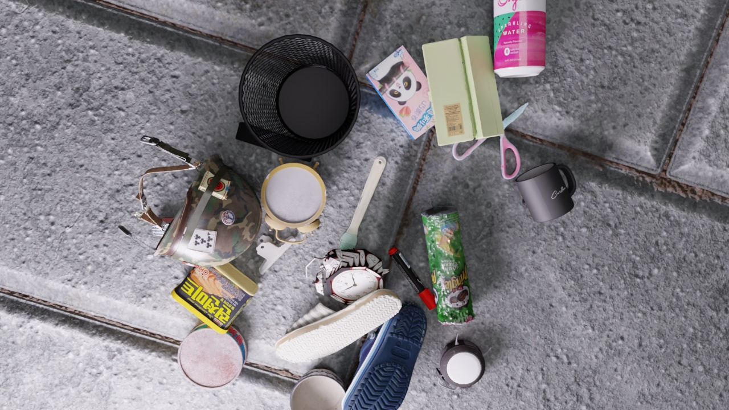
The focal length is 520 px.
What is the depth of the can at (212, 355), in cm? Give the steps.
Endpoints: (177, 355), (246, 355)
Physical span ~ 14.0 cm
Span in pixels = 246 - 177 = 69 px
Depth = focal length * physical span / span in pixels = 520 * 14.0 / 69 = 105.5 cm
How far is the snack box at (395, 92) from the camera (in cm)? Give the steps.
Endpoints: (383, 59), (433, 125)
Physical span ~ 15.4 cm
Span in pixels = sqrt((433 - 383)**2 + (125 - 59)**2) = 83 px
Depth = focal length * physical span / span in pixels = 520 * 15.4 / 83 = 96.5 cm
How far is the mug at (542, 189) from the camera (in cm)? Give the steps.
Endpoints: (522, 200), (575, 179)
Physical span ~ 10.7 cm
Span in pixels = sqrt((575 - 522)**2 + (200 - 179)**2) = 57 px
Depth = focal length * physical span / span in pixels = 520 * 10.7 / 57 = 97.6 cm
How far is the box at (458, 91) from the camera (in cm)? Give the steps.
Endpoints: (454, 38), (471, 140)
Physical span ~ 18.8 cm
Span in pixels = sqrt((471 - 454)**2 + (140 - 38)**2) = 103 px
Depth = focal length * physical span / span in pixels = 520 * 18.8 / 103 = 94.9 cm
